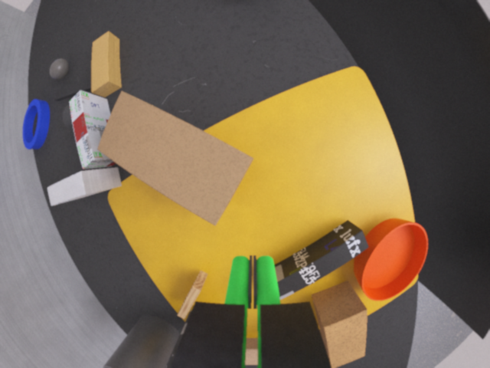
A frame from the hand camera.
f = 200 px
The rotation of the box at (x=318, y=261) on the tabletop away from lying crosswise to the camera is 32 degrees.
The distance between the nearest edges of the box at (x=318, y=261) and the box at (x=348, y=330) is 0.048 m.
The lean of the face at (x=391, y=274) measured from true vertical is 90 degrees.
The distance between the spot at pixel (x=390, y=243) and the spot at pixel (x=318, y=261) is 0.124 m.
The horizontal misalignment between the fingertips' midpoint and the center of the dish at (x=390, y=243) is 0.201 m.
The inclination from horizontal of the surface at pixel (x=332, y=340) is 0 degrees.
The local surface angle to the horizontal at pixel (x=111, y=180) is 90 degrees.
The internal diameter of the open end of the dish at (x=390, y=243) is 0.112 m.
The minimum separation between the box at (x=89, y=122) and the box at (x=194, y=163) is 0.030 m.
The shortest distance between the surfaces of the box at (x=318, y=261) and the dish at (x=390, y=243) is 0.013 m.
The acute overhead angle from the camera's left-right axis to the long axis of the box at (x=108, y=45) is 75 degrees.
